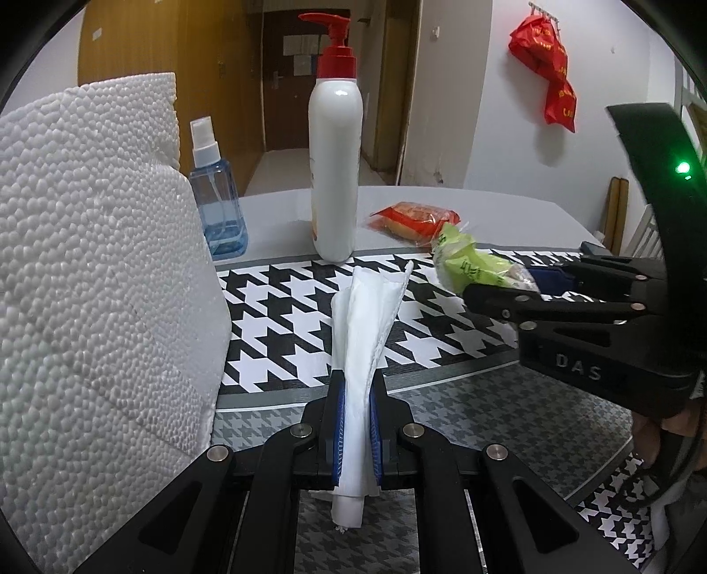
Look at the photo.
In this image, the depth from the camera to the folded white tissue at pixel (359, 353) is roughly 119 mm.
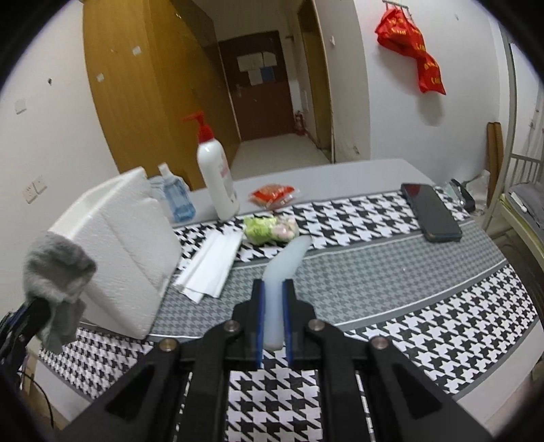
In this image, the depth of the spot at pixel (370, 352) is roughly 61 mm.
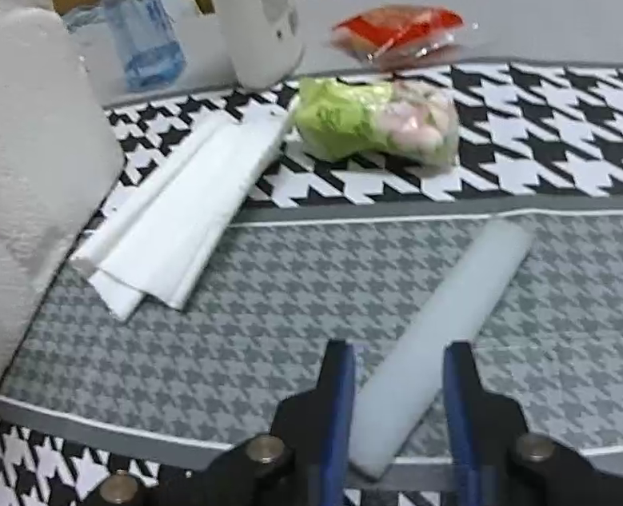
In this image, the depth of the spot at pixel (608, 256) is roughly 168 mm.
